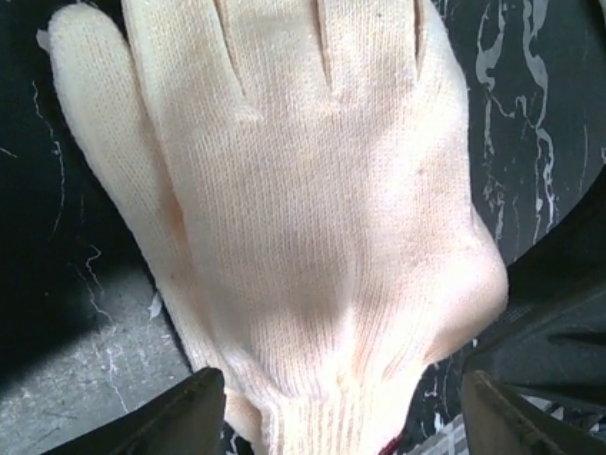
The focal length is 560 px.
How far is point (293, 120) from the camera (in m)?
0.157
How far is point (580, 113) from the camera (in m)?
0.326
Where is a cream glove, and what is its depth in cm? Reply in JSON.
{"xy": [272, 135], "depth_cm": 15.5}
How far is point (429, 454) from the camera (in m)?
0.299
